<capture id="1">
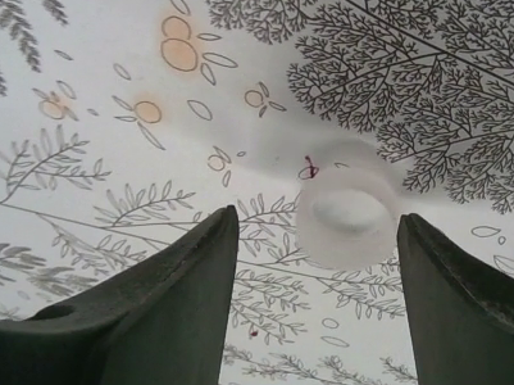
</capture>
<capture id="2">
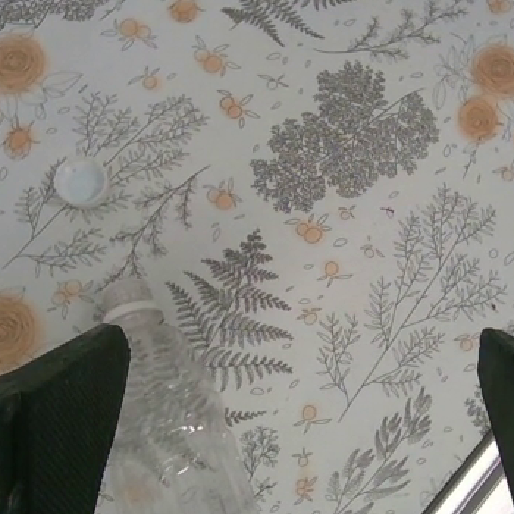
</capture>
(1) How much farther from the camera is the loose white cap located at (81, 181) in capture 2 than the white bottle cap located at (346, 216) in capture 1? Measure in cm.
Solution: 18.8 cm
